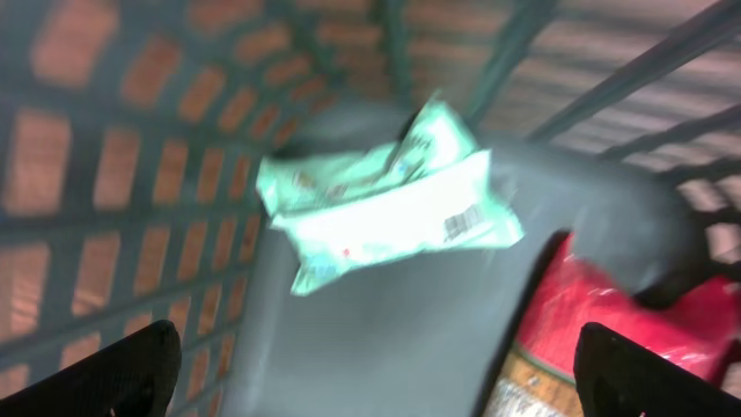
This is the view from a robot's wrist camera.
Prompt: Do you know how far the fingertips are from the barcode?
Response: roughly 102 mm

